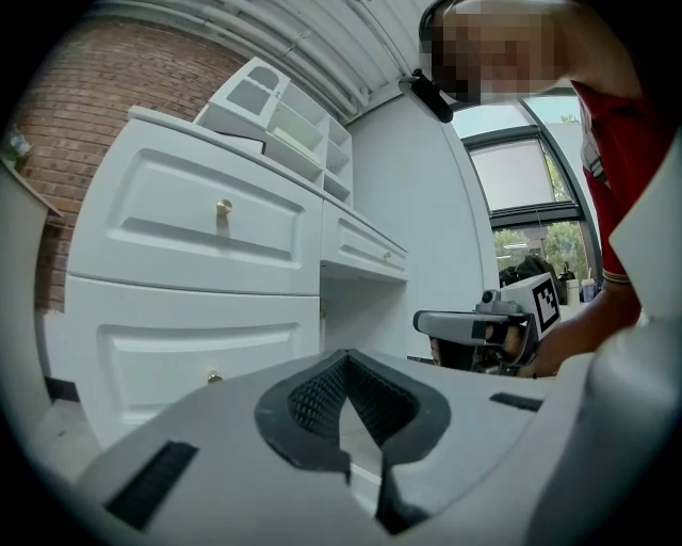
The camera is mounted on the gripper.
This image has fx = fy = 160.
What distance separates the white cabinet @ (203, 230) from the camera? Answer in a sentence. The white cabinet @ (203, 230) has a depth from the camera of 16.6 centimeters.
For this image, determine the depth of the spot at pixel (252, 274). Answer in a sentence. Looking through the camera, the spot at pixel (252, 274) is about 21.8 centimeters away.
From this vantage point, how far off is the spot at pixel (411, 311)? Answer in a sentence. The picture puts the spot at pixel (411, 311) at a depth of 103.9 centimeters.
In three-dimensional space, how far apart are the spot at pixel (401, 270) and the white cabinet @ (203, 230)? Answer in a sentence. Measured point to point, the spot at pixel (401, 270) and the white cabinet @ (203, 230) are 70.0 centimeters apart.
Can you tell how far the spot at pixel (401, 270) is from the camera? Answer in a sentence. The camera is separated from the spot at pixel (401, 270) by 70.6 centimeters.
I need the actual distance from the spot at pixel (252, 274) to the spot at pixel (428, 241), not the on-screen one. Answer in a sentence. The spot at pixel (428, 241) lies at a distance from the spot at pixel (252, 274) of about 112.6 centimeters.
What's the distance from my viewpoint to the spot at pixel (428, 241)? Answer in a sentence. The spot at pixel (428, 241) sits 104.2 centimeters from the camera.
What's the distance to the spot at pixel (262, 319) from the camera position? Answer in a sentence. The distance from the camera to the spot at pixel (262, 319) is 22.3 centimeters.
